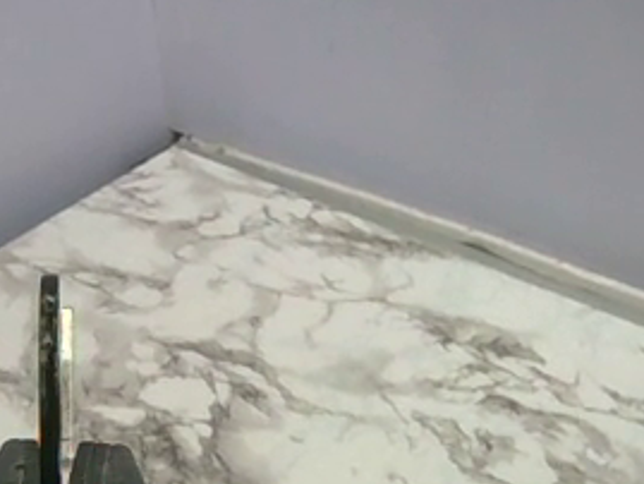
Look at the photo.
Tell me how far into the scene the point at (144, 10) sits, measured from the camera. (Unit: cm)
99.1 cm
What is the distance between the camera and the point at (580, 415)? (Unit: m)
0.691 m
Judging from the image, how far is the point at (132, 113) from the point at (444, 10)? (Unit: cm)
36.0 cm
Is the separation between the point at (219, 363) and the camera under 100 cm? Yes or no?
Yes
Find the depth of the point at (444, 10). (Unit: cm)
78.2 cm
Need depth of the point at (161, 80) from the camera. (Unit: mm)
1036 mm
